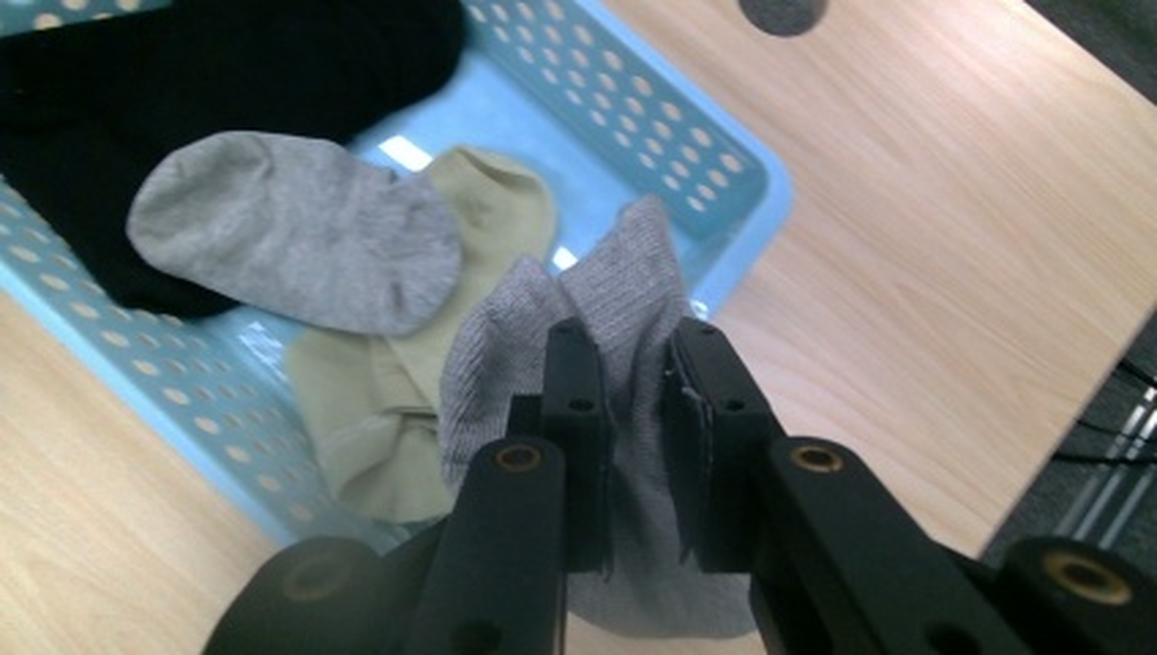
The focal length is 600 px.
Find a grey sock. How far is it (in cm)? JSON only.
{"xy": [271, 219], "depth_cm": 27.1}
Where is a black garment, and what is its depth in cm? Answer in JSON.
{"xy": [121, 88], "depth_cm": 27.3}
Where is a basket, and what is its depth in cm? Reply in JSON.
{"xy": [563, 96], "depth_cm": 27.9}
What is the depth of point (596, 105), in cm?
26.4
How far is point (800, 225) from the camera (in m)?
0.296
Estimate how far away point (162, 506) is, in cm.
26.8
